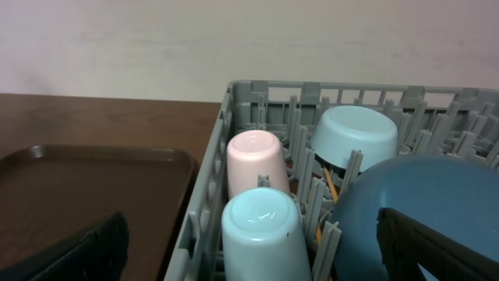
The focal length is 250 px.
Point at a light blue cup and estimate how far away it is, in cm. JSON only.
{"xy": [262, 232], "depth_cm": 16.8}
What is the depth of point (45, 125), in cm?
50.8
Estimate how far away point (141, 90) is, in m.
0.626
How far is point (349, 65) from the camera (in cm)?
54.8
